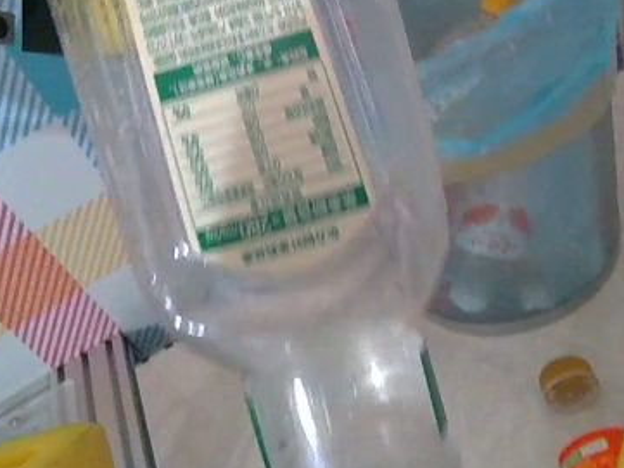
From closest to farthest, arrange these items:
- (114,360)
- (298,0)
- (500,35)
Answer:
(298,0), (500,35), (114,360)

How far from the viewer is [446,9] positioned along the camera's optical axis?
58.7cm

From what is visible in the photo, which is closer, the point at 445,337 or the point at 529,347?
the point at 529,347

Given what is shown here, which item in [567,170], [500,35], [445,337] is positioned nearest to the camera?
[500,35]

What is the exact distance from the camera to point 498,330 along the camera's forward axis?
57.5cm

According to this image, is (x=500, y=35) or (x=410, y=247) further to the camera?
(x=500, y=35)

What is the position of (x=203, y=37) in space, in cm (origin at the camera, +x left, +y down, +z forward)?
(1.7, -3.0, 10.4)

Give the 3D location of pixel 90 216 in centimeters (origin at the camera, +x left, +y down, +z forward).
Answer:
(22.2, -1.8, 69.9)

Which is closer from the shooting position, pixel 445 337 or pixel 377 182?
pixel 377 182

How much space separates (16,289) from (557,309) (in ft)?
1.735

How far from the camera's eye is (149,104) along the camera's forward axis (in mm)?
108

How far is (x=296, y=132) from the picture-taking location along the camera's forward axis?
10.6 centimetres

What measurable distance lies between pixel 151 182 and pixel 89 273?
0.658 meters

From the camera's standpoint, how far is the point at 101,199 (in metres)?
0.694

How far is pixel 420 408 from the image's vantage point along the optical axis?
128mm

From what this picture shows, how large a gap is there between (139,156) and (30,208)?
2.008 ft

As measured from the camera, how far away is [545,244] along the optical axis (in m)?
0.503

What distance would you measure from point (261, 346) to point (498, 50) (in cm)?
29.8

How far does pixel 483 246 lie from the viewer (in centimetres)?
50.1

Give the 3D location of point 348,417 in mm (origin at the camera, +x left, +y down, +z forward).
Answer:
(-7, 33, 126)

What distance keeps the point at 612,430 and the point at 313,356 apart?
0.372 metres

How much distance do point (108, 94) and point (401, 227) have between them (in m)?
0.052

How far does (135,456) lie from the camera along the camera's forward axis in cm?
64.6
